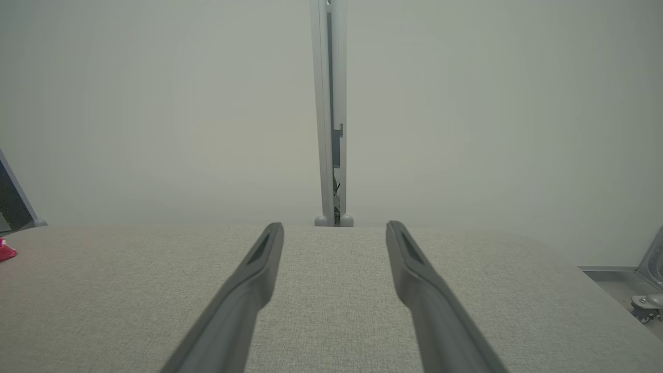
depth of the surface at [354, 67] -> 586 millimeters
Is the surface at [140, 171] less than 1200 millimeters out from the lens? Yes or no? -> yes
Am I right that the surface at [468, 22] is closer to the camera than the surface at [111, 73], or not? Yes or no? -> yes
